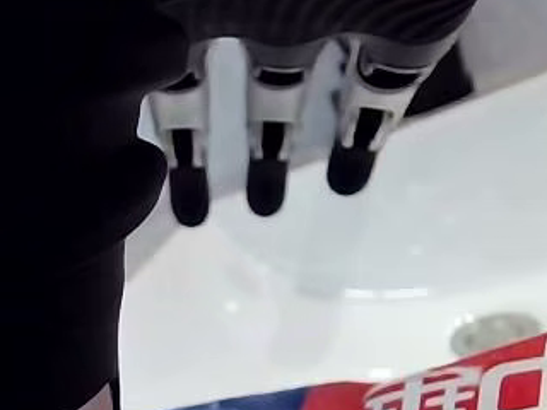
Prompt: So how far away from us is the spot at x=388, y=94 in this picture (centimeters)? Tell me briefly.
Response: Looks like 12.5 cm.

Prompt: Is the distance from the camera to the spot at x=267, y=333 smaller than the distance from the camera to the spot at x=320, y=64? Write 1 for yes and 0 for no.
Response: 1

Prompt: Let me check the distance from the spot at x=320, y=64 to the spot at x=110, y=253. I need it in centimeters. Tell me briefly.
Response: Looks like 44.4 cm.

